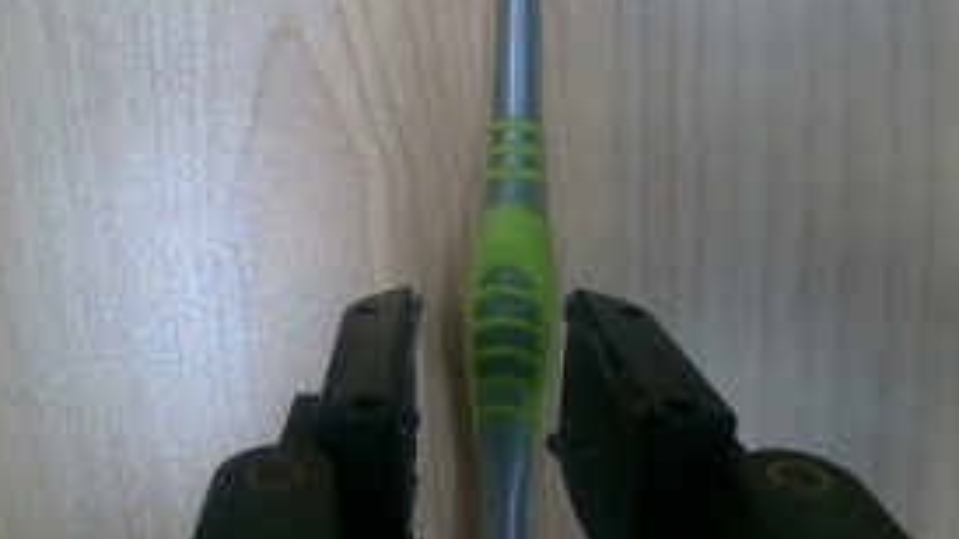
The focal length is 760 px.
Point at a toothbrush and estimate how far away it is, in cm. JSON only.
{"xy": [505, 274], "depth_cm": 9.6}
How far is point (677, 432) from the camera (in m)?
0.073
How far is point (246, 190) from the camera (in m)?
0.122
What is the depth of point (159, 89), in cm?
11.8
